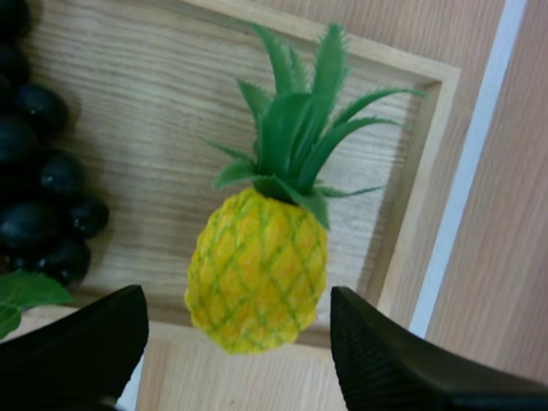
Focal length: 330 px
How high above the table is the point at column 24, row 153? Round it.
Measured up from the table, the point at column 24, row 153 is at 0.05 meters.

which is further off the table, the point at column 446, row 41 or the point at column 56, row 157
The one that's higher is the point at column 56, row 157.

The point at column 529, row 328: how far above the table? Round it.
The point at column 529, row 328 is 0.00 meters above the table.

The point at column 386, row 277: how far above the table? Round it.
The point at column 386, row 277 is 0.02 meters above the table.

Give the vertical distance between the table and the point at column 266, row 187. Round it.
Measured up from the table, the point at column 266, row 187 is at 0.05 meters.

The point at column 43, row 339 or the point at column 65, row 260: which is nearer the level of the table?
The one that's lower is the point at column 65, row 260.

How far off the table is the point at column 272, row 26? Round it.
Measured up from the table, the point at column 272, row 26 is at 0.02 meters.

